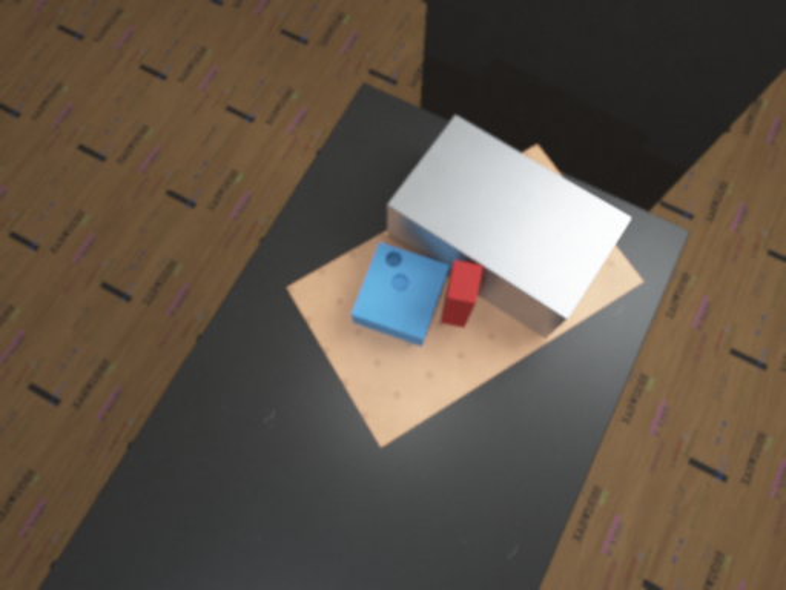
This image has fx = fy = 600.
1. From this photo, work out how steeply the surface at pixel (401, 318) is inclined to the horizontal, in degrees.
0 degrees
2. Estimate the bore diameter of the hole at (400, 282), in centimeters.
2.3 cm
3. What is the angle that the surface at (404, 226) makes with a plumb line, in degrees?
0 degrees
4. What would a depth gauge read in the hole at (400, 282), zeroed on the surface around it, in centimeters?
0.9 cm
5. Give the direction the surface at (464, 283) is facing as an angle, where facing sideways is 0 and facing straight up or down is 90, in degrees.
90 degrees
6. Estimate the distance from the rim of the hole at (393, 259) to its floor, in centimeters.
2.1 cm
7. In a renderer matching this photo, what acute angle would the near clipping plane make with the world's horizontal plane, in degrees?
17 degrees
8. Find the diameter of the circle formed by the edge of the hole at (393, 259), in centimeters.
2.2 cm
